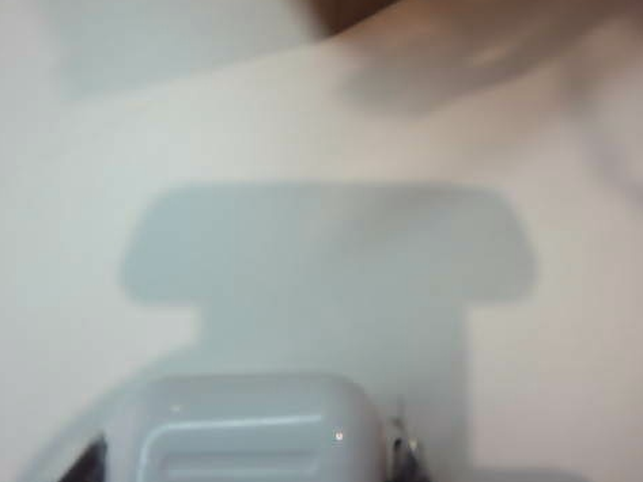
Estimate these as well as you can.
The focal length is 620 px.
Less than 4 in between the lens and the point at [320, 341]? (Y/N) N
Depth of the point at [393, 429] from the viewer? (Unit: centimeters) approx. 12.4 cm
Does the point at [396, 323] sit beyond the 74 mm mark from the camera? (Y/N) Y
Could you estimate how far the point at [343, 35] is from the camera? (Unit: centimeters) approx. 14.8 cm
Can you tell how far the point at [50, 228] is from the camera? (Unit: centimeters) approx. 13.2 cm
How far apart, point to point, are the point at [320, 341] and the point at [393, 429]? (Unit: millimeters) approx. 23 mm
